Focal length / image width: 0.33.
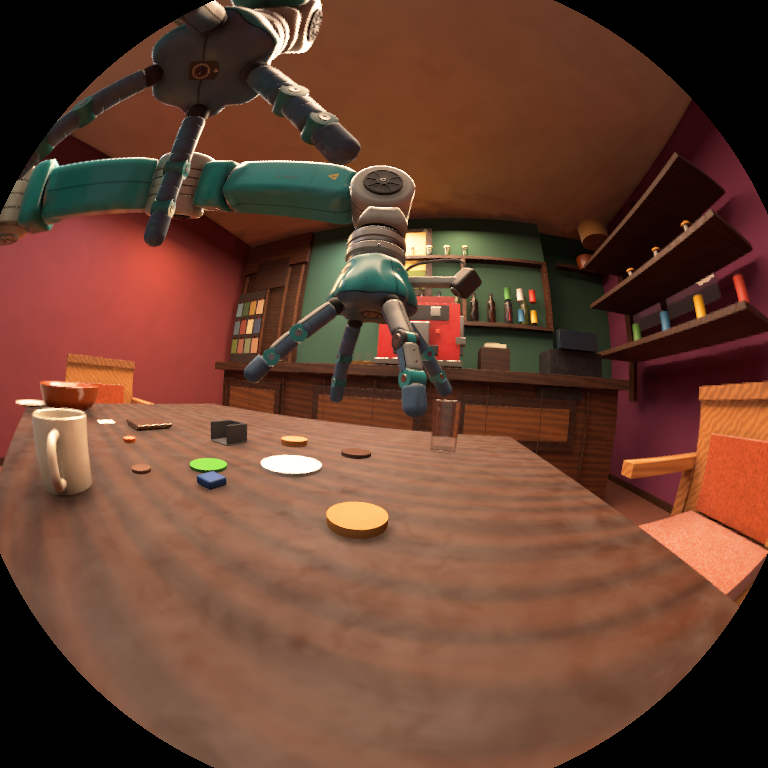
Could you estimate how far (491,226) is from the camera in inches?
94.61

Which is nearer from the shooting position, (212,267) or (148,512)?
(148,512)

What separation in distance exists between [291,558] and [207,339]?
12.198ft

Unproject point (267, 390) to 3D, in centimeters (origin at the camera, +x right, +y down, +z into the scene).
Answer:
(-107.0, 6.0, 215.8)

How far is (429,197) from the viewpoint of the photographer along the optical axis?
92.49 inches

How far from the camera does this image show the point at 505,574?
13.4 cm

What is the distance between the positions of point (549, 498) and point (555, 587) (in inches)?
7.48

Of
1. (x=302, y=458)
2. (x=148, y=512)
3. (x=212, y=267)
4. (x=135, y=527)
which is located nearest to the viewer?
(x=135, y=527)

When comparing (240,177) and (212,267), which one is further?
(212,267)

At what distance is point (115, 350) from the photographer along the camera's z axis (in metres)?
1.561

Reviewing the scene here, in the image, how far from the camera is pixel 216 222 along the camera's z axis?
2580 mm

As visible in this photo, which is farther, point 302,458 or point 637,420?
point 637,420

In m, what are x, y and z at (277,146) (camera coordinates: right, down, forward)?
(-1.028, -2.293, 1.514)

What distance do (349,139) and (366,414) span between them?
1.872 meters

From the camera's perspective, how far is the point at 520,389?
1.656m

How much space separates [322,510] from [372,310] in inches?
8.19

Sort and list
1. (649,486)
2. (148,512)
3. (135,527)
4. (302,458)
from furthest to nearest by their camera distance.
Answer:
(649,486), (302,458), (148,512), (135,527)

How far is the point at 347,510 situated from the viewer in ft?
0.749

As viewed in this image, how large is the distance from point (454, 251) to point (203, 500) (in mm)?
2984

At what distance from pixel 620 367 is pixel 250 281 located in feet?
16.940

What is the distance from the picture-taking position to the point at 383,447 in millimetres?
585

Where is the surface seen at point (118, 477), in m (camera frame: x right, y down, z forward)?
(-0.326, 0.115, 0.171)

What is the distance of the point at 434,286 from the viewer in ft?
0.703
